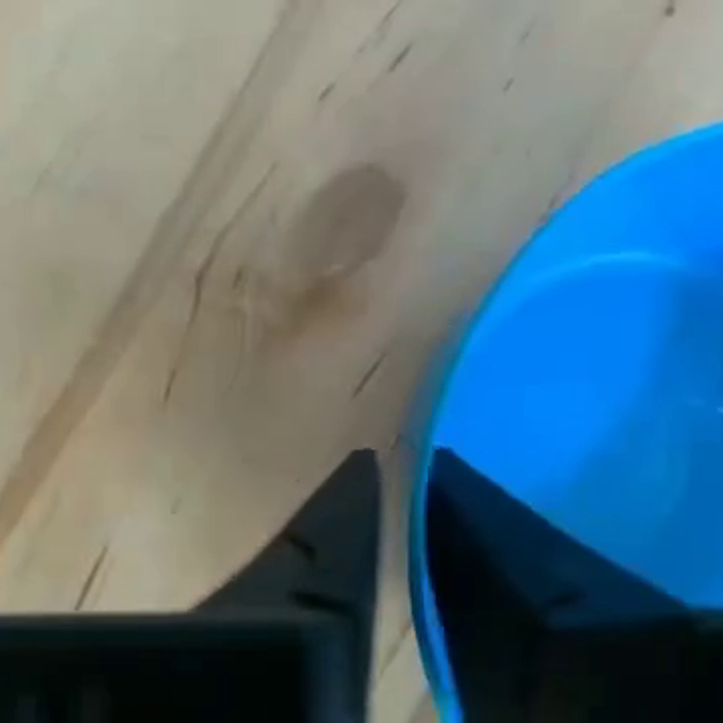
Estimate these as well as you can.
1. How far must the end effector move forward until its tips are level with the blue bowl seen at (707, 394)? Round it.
1 in.
